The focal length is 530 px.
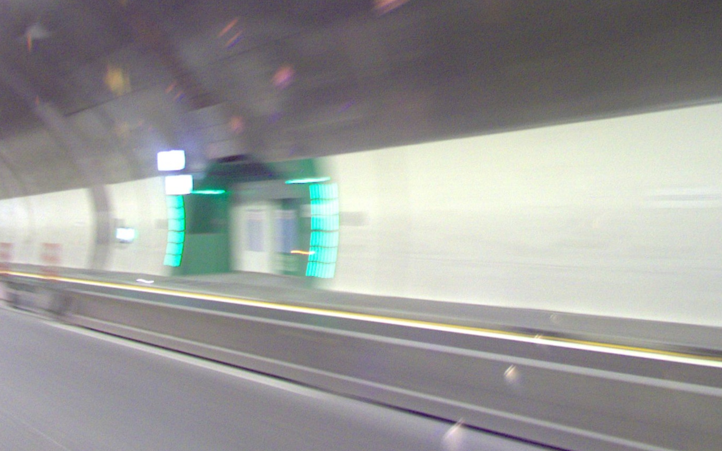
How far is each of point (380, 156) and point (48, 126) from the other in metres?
13.6

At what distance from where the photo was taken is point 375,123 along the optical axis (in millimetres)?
10718

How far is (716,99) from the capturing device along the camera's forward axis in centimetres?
741

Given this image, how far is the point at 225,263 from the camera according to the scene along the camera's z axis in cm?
1559

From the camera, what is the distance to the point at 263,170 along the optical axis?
47.6 feet

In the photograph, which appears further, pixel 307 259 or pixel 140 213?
pixel 140 213

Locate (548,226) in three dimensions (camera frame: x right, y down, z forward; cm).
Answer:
(311, 2, 902)

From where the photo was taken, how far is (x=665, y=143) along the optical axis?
795 cm

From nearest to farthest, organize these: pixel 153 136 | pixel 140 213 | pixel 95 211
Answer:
pixel 153 136
pixel 140 213
pixel 95 211

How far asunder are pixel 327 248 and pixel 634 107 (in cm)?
656

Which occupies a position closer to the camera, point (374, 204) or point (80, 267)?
point (374, 204)

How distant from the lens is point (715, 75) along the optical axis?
24.2ft

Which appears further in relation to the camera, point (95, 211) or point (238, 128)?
point (95, 211)

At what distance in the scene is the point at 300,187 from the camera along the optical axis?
14.1 meters

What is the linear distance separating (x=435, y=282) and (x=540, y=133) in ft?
10.6

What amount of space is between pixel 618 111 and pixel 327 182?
5991mm

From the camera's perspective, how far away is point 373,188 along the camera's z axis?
11.2 meters

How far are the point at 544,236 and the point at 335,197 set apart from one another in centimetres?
467

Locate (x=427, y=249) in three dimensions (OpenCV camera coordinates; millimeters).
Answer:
(1289, 455, 10396)

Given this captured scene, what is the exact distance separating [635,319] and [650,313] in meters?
0.22

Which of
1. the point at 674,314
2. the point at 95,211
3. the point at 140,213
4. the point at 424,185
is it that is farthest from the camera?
the point at 95,211

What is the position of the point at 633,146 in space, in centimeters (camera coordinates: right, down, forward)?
(408, -116, 819)

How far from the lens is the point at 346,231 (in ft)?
38.5
